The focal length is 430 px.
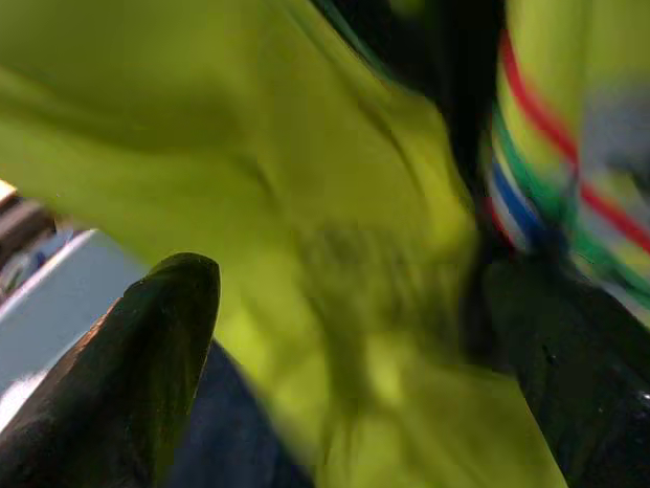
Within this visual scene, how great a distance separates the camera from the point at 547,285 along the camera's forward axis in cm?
7.8

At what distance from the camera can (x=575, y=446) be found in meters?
0.070

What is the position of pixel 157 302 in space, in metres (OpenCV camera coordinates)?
(-0.028, 0.010, 0.072)

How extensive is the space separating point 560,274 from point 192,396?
7.6 cm

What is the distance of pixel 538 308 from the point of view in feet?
0.256

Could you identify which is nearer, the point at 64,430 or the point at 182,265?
the point at 64,430

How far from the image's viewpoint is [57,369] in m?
0.062

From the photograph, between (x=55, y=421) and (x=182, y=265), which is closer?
(x=55, y=421)

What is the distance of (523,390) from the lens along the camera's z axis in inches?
3.30

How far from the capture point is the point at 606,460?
6.3cm

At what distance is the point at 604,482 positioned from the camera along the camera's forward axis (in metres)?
0.065

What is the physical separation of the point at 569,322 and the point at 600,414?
0.014 metres

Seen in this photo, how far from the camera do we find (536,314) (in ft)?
0.257

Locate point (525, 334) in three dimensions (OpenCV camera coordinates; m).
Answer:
(0.039, 0.018, 0.082)

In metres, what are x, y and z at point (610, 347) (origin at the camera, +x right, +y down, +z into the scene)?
(0.042, 0.015, 0.062)

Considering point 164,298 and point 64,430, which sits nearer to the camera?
point 64,430

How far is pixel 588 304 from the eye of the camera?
7.2cm

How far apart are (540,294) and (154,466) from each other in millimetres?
73

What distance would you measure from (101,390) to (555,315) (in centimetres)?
7.3

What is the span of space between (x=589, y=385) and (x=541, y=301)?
0.017 m
